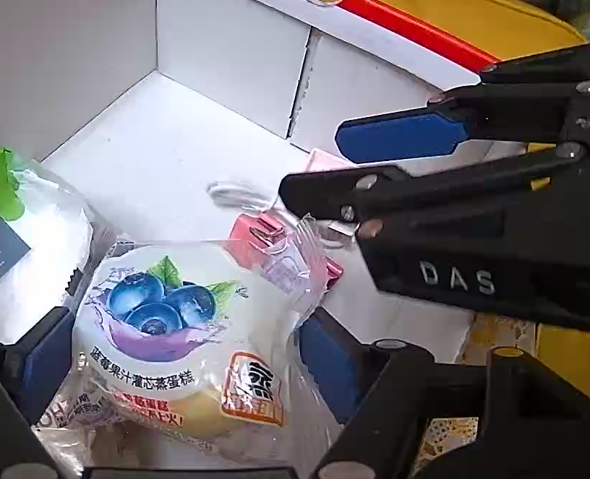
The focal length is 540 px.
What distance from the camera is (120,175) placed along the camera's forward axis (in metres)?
0.277

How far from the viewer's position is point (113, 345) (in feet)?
0.427

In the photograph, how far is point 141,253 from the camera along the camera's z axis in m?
0.144

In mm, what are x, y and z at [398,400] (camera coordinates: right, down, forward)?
(18, 26, 86)

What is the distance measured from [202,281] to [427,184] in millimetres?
63

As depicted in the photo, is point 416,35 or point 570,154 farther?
point 416,35

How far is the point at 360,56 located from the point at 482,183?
0.135 meters

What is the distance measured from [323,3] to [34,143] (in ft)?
0.532

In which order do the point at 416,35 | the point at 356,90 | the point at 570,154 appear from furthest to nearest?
the point at 356,90
the point at 416,35
the point at 570,154

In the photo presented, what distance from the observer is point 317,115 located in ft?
0.936

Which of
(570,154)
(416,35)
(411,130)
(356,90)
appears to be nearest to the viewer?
(570,154)

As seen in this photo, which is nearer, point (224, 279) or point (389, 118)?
point (224, 279)

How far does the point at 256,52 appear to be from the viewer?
275 mm

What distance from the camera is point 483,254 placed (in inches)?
4.30

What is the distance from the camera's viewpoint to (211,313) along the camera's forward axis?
135 mm

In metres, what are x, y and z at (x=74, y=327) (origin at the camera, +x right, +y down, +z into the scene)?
(-0.056, 0.024, 0.130)

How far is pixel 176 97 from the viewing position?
1.037ft

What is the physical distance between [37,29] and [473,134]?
7.63 inches

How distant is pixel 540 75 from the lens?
176mm

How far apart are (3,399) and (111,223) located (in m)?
0.191

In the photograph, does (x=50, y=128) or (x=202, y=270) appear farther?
(x=50, y=128)

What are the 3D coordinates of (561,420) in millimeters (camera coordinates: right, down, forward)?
(42, 28, 73)
